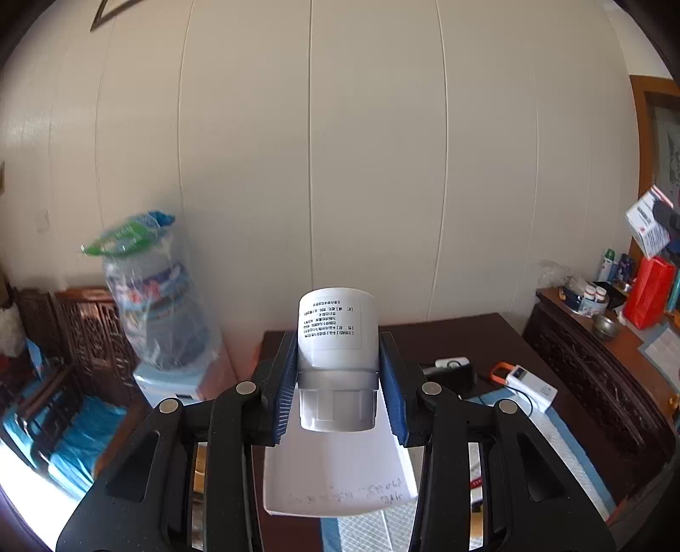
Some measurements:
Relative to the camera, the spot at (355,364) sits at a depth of 10 cm.
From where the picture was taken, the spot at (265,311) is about 81 cm away.
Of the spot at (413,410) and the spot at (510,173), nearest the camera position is the spot at (413,410).
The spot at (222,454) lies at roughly 5 cm from the camera.
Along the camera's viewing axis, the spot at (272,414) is 7 cm out.
